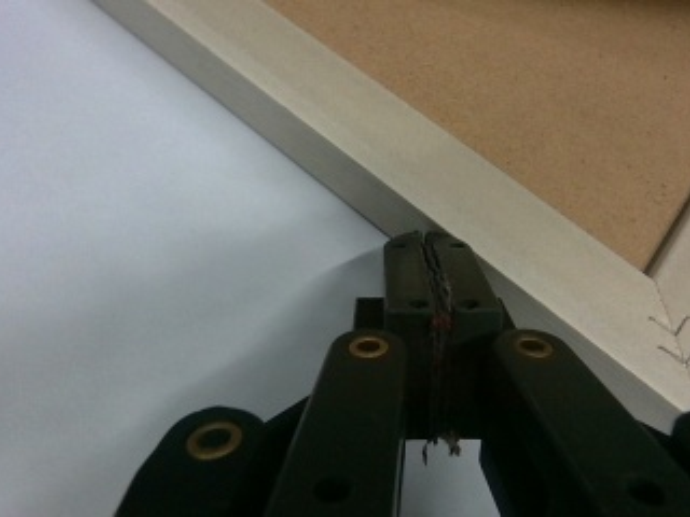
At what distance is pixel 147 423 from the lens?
114mm

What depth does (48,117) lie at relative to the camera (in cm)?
14.9

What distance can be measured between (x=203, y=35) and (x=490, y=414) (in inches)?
4.78

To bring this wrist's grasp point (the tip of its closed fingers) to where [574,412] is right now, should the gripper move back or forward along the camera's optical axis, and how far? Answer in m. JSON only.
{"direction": "back", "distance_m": 0.057}

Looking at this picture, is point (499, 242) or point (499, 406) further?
point (499, 242)

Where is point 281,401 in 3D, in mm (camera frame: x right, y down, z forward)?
(-16, 36, 118)

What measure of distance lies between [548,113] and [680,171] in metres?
0.05

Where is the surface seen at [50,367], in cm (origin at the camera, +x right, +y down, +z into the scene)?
(-7.1, 2.6, 11.8)

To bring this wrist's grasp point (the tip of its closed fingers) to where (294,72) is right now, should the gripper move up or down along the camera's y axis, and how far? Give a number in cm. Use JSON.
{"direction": "up", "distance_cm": 6.0}

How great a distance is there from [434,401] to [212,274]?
7.6 centimetres

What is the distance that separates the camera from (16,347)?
0.391 ft

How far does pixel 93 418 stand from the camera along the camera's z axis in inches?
4.46

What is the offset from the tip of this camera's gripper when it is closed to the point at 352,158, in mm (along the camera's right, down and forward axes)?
(-16, -32, 3)

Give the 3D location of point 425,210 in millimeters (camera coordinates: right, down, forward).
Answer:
(19, -12, 110)

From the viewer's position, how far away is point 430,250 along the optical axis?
3.87 inches

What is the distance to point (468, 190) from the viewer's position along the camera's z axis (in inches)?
4.86

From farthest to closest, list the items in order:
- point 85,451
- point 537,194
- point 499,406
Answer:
point 537,194 → point 85,451 → point 499,406

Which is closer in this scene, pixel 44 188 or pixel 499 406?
pixel 499 406

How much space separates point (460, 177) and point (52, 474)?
0.395ft

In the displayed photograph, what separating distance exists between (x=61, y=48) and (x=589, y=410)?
0.18 m

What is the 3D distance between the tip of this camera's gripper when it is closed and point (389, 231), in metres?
0.02

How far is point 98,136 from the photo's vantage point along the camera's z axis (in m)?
0.15

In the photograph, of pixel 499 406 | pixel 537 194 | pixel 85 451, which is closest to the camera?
pixel 499 406

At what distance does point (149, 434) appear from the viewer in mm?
113

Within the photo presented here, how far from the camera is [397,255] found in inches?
3.75

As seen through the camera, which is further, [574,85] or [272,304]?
[574,85]

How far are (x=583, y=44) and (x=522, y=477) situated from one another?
0.19 metres
